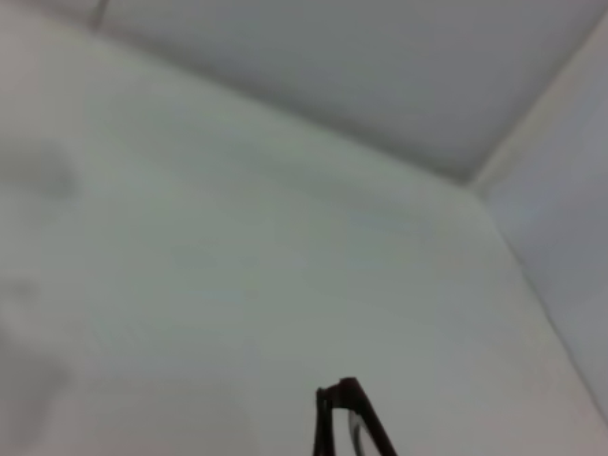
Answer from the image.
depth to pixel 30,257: 399 mm.
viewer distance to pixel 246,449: 384 mm.
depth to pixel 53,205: 440 mm.
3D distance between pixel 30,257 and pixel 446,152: 442 mm.
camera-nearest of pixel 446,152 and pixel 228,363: Pixel 228,363.
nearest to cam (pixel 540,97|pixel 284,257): Pixel 284,257.
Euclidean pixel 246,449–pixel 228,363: 52 mm.
